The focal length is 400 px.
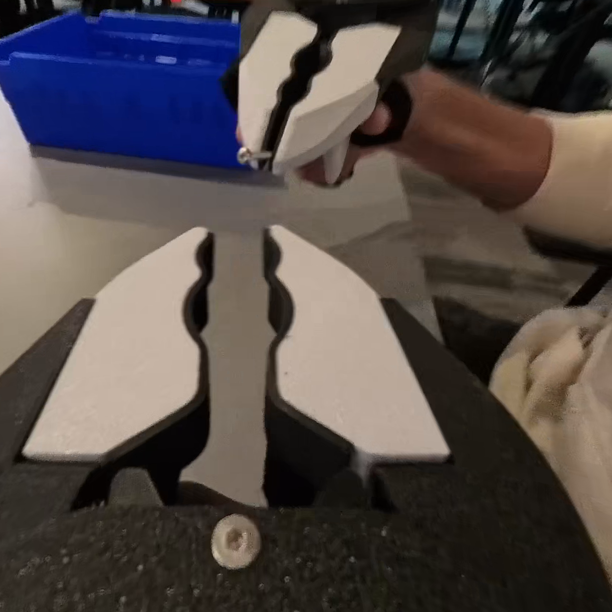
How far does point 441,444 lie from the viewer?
0.234 feet

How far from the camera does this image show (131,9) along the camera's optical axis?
186.8 centimetres

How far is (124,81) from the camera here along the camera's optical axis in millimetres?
340

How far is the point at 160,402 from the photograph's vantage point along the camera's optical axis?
0.069m

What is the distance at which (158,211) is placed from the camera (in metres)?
0.354

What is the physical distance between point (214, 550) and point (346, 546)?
1.6 centimetres

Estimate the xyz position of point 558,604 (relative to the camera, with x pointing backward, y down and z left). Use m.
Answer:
(-0.057, 0.034, -0.028)

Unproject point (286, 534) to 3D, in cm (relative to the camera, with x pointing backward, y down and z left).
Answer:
(-5.3, 2.7, 0.3)

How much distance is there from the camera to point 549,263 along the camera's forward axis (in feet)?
5.439

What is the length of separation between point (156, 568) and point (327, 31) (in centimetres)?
22.7

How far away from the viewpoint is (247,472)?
0.218m

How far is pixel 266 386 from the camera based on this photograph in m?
0.075

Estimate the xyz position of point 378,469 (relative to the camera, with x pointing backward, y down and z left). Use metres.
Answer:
(-0.067, 0.024, -0.009)

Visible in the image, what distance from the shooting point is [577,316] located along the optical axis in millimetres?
484
